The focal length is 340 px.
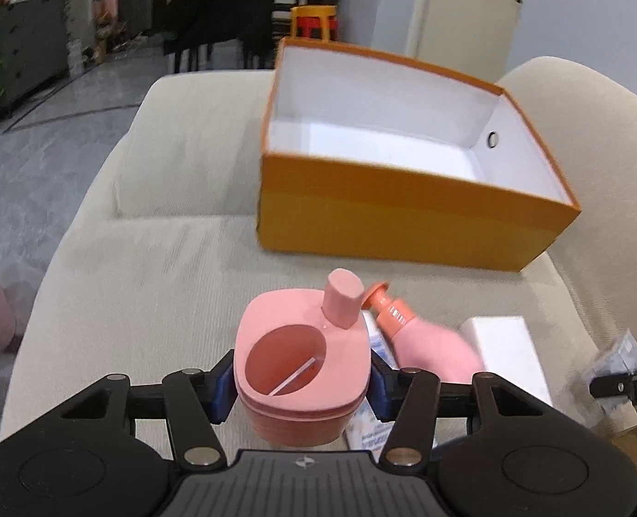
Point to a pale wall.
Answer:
[579,19]

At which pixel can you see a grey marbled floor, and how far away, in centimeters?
[41,152], 123.8 centimeters

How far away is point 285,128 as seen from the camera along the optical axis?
410 millimetres

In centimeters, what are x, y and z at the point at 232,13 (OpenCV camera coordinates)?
(-47.2, -142.4, 156.7)

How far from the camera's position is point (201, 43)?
1.68m

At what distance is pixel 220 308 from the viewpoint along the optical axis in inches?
10.42

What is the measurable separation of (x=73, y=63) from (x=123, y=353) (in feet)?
12.38

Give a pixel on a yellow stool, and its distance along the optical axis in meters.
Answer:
[314,11], 1.766 meters

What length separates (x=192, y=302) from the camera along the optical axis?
0.867ft

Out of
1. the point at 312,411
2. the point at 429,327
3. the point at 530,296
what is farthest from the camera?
the point at 530,296

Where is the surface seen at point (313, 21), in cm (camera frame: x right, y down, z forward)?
(-1.4, -150.3, 179.4)

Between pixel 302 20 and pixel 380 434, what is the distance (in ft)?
7.49

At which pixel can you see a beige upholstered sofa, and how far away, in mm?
[174, 161], 388 mm

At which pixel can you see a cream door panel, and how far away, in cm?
[464,14], 144.6 cm

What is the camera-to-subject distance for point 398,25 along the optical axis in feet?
4.91

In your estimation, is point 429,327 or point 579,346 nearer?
point 429,327

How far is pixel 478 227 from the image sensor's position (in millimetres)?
280

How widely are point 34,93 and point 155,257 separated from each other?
10.842 feet

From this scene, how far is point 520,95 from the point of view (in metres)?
0.50

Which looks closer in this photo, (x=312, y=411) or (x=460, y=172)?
(x=312, y=411)

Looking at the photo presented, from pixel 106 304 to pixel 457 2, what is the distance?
2.10m

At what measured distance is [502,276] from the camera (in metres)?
0.34
